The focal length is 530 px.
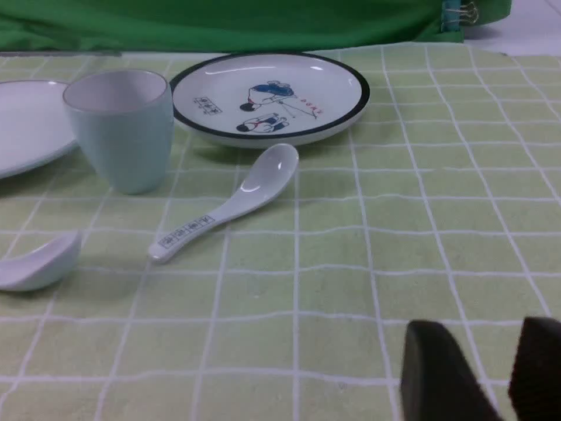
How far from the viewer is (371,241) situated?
0.36m

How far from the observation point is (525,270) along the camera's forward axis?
1.084 feet

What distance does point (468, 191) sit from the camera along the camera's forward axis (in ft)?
1.31

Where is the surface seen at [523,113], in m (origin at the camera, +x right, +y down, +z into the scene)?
(0.226, -0.090, 0.494)

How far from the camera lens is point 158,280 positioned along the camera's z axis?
1.090 ft

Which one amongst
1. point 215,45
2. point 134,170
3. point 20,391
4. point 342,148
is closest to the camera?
point 20,391

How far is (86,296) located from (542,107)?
0.43 metres

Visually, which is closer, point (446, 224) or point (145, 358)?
point (145, 358)

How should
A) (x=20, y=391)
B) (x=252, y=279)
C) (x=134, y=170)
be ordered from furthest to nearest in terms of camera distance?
(x=134, y=170)
(x=252, y=279)
(x=20, y=391)

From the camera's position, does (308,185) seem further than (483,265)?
Yes

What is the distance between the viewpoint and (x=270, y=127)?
0.47m

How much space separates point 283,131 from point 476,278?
0.698ft

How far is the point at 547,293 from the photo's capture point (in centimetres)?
31.4

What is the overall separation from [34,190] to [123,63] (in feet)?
0.83

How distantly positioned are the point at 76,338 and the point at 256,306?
10.2 centimetres

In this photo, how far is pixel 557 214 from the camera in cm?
37.5

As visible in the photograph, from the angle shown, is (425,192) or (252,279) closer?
(252,279)

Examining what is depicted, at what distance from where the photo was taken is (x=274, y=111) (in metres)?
0.49

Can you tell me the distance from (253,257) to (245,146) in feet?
0.39

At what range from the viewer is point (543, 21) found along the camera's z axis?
0.69 m

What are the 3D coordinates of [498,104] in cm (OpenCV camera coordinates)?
(21.0, -10.2, 51.0)

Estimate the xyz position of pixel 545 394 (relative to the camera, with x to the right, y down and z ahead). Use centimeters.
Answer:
(5.0, 3.5, 10.0)

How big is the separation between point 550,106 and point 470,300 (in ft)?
0.93
